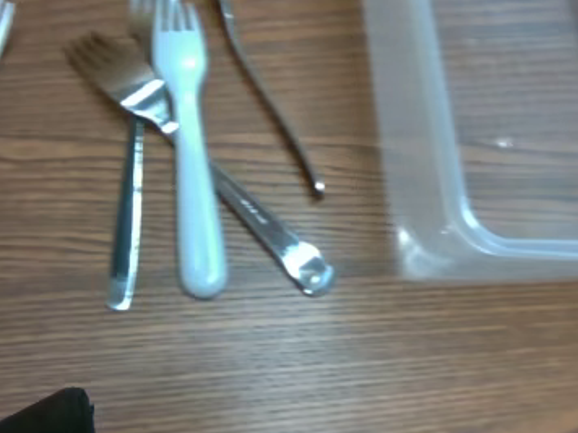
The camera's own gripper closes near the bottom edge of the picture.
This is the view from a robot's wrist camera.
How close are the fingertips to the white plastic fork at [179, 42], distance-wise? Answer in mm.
233 millimetres

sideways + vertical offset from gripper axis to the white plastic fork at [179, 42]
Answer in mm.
left by 88 millimetres, up by 39 millimetres

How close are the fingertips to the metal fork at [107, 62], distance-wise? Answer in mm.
242 millimetres

